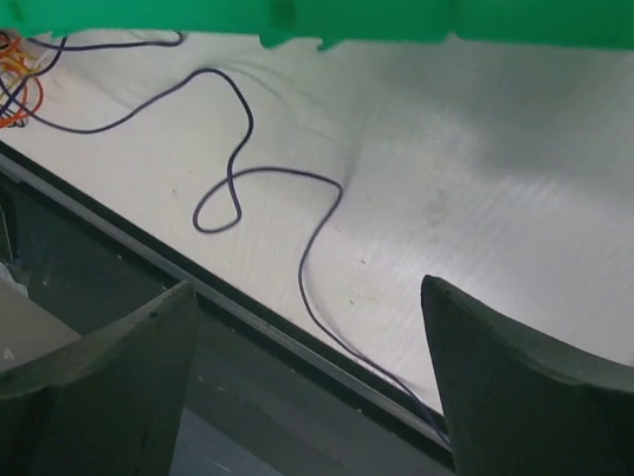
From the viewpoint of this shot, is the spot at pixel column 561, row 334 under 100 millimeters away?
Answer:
no
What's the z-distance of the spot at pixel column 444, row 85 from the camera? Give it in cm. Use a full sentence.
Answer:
From the viewpoint of this photo, the spot at pixel column 444, row 85 is 17 centimeters away.
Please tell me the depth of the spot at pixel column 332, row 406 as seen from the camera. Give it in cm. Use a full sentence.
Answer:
The distance between the lens and the spot at pixel column 332, row 406 is 31 centimeters.
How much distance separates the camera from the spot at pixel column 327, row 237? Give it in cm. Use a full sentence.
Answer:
The z-distance from the camera to the spot at pixel column 327, row 237 is 24 centimeters.
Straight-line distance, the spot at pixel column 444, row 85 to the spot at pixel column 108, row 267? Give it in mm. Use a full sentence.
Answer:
The vector from the spot at pixel column 444, row 85 to the spot at pixel column 108, row 267 has a length of 271 millimeters.
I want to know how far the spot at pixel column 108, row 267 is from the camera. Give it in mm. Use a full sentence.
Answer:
From the viewpoint of this photo, the spot at pixel column 108, row 267 is 336 millimeters away.
